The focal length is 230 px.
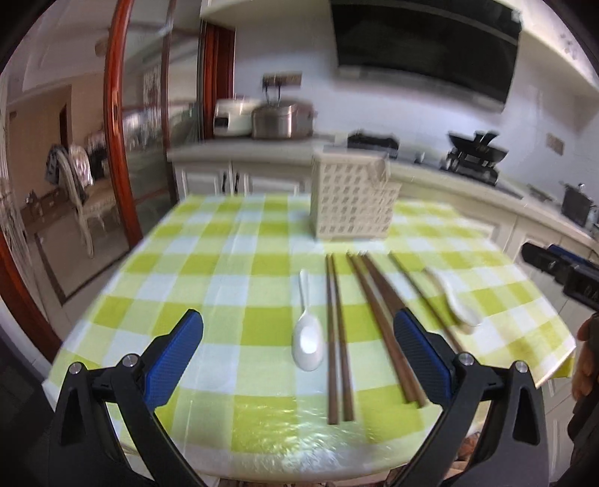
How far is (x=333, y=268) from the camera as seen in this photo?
0.343m

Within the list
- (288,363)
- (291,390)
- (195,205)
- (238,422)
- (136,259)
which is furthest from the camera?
(195,205)

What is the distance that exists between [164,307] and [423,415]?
0.321 meters

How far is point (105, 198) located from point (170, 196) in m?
1.040

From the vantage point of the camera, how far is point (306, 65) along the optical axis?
1032 millimetres

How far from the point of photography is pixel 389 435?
0.453 feet

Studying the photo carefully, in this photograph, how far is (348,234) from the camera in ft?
1.333

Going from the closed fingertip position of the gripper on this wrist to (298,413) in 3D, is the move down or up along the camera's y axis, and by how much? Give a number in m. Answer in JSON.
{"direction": "down", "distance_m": 0.110}

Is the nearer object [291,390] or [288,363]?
[291,390]

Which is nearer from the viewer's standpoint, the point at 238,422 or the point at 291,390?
the point at 238,422

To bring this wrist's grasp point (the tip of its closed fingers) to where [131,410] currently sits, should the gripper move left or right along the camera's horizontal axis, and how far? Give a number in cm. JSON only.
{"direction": "left", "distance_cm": 5.0}

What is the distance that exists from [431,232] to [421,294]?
232mm

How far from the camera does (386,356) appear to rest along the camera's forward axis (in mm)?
212

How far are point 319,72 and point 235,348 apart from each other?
1373mm

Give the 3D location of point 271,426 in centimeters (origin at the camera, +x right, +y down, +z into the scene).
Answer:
(-2.3, 15.1, 15.1)

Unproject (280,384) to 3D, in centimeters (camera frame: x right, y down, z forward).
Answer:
(-1.7, 12.8, 18.7)

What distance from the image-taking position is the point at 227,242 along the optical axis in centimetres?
39.6

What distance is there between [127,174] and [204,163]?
41.6 cm

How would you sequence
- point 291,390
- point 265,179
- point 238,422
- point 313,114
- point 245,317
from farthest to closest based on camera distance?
point 313,114
point 265,179
point 245,317
point 291,390
point 238,422

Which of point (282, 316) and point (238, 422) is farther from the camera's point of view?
point (282, 316)

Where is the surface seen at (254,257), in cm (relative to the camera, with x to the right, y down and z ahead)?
(-7.1, 1.7, 36.3)

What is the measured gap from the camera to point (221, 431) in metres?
0.141

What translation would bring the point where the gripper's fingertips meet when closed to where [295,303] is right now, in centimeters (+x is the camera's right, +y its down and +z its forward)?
(-0.4, 3.5, 14.9)

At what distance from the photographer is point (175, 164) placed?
3.239 ft

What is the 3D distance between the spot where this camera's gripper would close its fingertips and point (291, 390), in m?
0.110

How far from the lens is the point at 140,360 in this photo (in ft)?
0.211

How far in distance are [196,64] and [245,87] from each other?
0.392 metres
